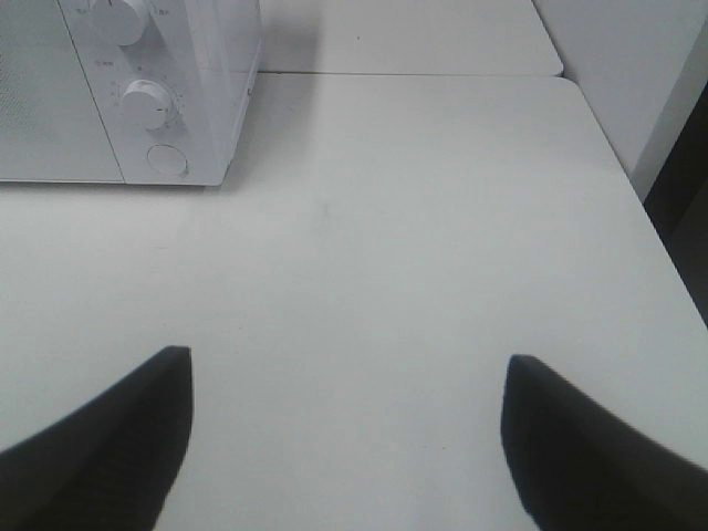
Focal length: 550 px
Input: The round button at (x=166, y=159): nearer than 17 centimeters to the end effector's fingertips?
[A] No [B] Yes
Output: [A]
